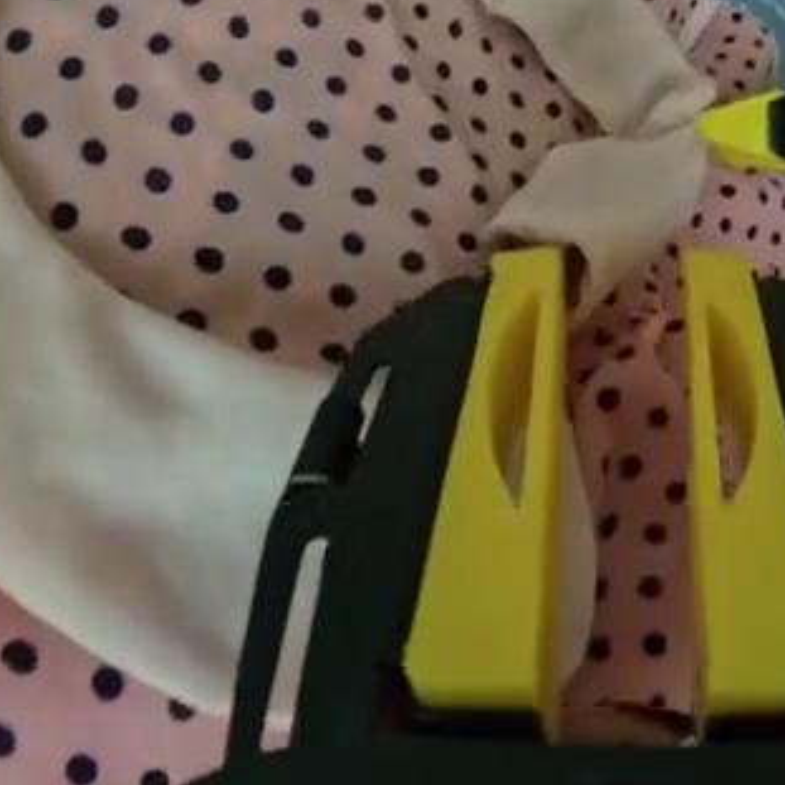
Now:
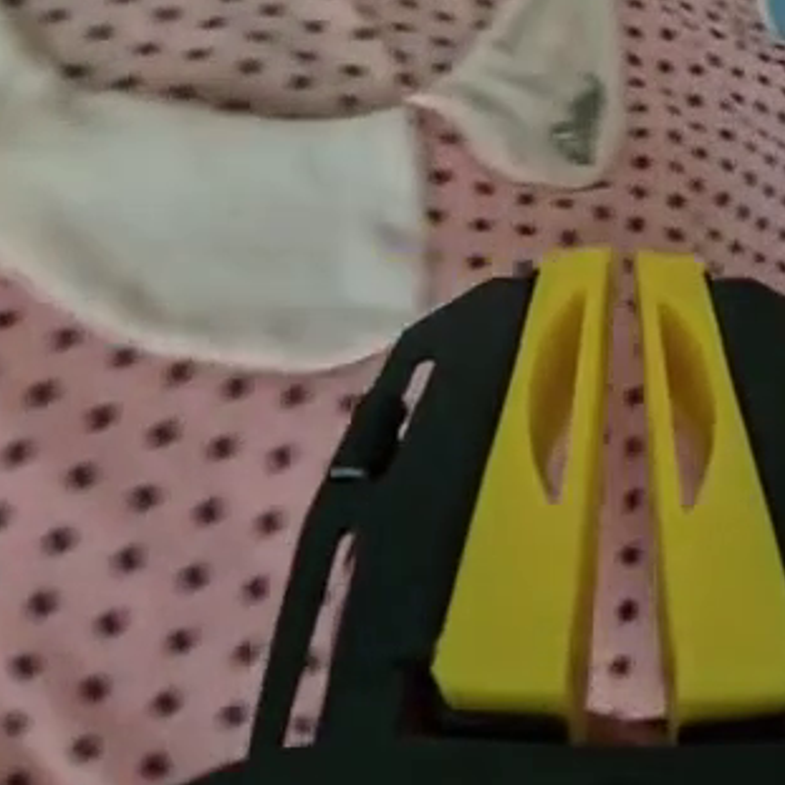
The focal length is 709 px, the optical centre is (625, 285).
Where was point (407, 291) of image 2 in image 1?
hidden
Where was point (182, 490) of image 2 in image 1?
out of view
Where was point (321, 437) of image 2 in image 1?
hidden
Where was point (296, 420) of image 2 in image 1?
hidden
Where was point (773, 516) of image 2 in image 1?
on the gripper
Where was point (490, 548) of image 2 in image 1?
moved
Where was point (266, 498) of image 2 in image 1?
out of view
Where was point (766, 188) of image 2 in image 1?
out of view
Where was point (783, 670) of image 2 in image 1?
on the gripper
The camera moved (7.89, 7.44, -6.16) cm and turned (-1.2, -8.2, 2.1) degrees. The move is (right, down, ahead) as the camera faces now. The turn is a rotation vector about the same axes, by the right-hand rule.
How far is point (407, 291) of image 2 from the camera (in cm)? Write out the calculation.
Same point in image 1: hidden, so can't triangulate
Estimated depth ≈ 28.0 cm
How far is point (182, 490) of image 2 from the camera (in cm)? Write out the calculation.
Same point in image 1: out of view, so can't triangulate
Estimated depth ≈ 20.8 cm
